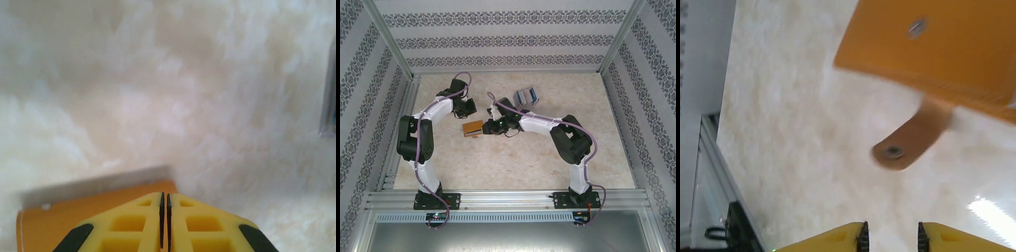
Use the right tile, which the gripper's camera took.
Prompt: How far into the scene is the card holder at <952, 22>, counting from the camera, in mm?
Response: 121 mm from the camera.

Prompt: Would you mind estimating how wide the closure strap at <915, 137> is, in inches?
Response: Approximately 0.7 in.

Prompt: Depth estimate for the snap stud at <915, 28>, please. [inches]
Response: Looks like 5.3 in.

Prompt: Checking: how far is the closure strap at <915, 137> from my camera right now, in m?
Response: About 0.156 m from the camera.

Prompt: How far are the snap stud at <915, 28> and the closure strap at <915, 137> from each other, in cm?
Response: ~5.5 cm

